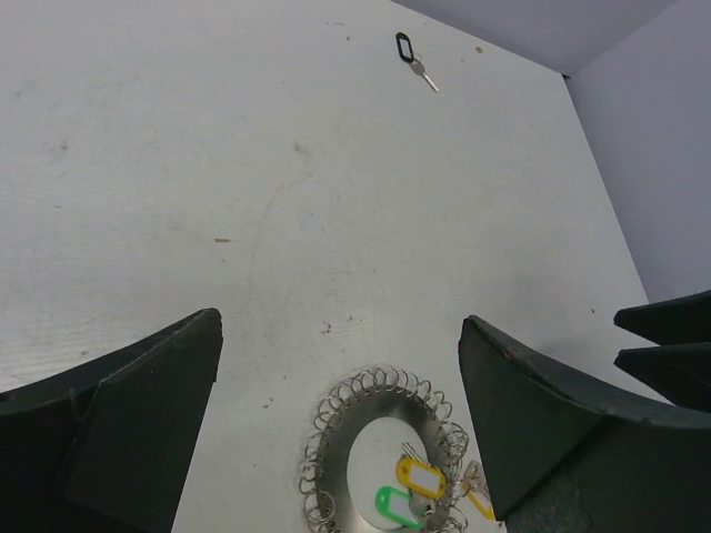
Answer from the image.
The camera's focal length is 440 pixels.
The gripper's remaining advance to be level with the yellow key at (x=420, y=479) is 17 mm.
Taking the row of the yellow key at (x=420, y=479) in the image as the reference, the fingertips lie above it.
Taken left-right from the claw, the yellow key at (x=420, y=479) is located 62 mm right.
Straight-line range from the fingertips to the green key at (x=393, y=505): 266 mm.
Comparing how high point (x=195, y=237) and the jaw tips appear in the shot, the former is higher.
